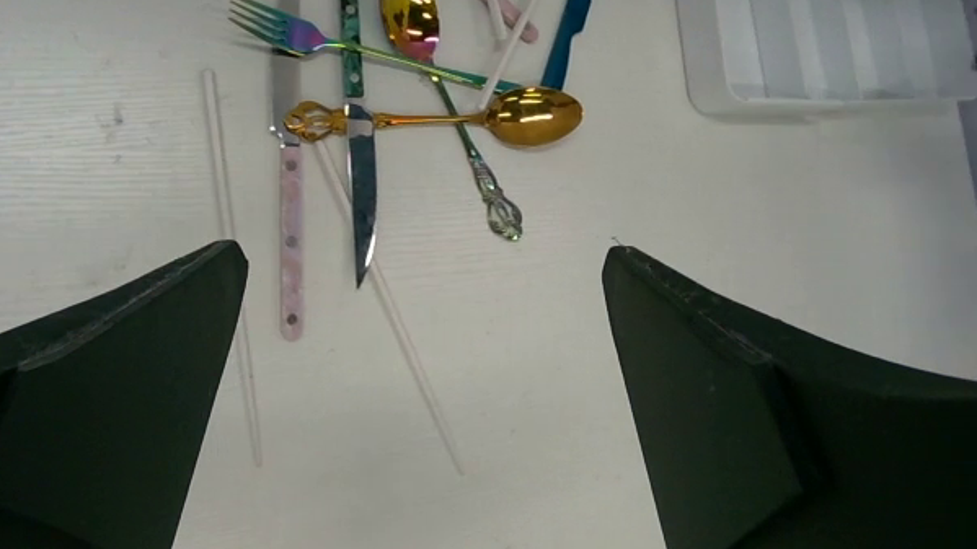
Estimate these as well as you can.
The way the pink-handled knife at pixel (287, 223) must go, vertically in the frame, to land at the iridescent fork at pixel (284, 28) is up.
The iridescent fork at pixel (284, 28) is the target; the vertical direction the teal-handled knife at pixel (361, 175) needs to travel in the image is up.
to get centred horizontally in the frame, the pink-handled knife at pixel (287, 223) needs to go right.
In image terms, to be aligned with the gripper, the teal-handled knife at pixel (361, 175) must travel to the right.
